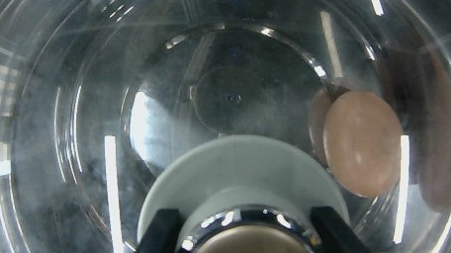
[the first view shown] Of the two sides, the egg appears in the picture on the right.
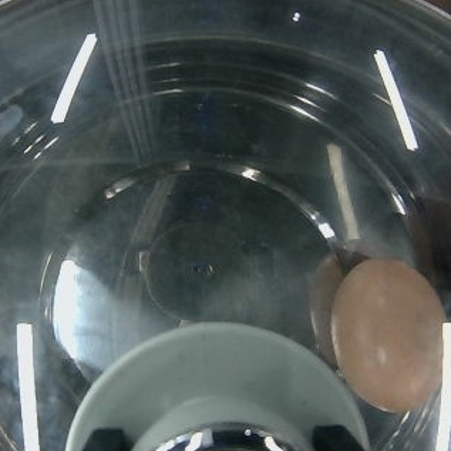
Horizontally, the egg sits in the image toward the right.
